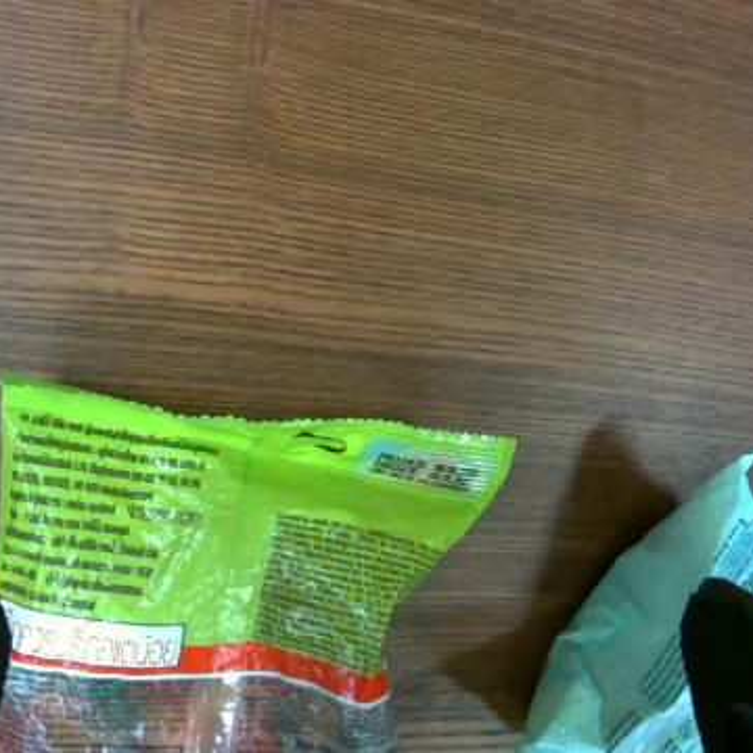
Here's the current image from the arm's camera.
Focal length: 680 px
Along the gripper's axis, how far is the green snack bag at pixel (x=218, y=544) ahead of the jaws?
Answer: For the fingertips to be even with the green snack bag at pixel (x=218, y=544), the arm must advance 7.1 cm.
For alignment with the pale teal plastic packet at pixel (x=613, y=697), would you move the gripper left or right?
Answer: The side of the gripper that the pale teal plastic packet at pixel (x=613, y=697) is on is the right.
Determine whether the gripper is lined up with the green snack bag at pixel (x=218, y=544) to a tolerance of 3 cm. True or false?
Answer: false
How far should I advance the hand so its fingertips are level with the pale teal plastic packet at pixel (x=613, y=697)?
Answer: For the fingertips to be even with the pale teal plastic packet at pixel (x=613, y=697), the arm must advance 7.7 cm.
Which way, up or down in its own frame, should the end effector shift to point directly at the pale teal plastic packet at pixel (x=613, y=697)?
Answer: In gripper coordinates, pointing straight at the pale teal plastic packet at pixel (x=613, y=697) requires the gripper to move down.
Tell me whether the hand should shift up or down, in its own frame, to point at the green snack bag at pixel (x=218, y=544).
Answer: For pointing at the green snack bag at pixel (x=218, y=544), the required vertical shift in gripper coordinates is down.
